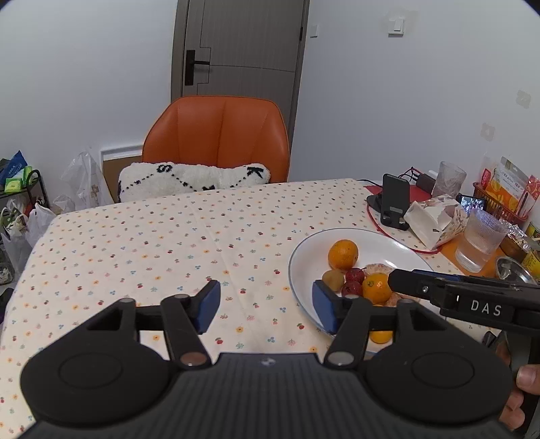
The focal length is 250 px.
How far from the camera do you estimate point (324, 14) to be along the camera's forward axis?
3.797ft

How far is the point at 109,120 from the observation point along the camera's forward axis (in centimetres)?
126.0

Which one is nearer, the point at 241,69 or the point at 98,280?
the point at 98,280

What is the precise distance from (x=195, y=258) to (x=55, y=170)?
167.9cm

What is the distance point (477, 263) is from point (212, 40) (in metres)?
1.685

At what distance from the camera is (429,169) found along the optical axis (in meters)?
0.850

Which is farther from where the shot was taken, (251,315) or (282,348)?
(251,315)

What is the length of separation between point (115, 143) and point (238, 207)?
55.04 inches

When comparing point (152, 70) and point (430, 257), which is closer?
point (430, 257)

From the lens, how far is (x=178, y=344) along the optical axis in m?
0.065

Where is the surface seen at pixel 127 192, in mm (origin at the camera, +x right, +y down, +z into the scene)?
(-418, -99, 663)

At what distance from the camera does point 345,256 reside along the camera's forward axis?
306 millimetres

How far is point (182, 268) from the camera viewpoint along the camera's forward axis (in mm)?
313

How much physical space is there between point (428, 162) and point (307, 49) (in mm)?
1194

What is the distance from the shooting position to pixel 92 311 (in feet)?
0.750

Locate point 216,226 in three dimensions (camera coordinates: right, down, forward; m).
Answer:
(-0.081, 0.002, 0.397)

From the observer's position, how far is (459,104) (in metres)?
0.642

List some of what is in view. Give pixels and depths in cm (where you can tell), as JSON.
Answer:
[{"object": "tissue pack", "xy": [435, 220], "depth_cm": 37.2}, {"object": "bench", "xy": [135, 243], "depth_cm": 34.1}, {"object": "white plate", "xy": [378, 240], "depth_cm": 34.5}, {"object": "phone stand", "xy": [393, 206], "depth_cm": 45.8}, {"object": "glass", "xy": [481, 241]}]
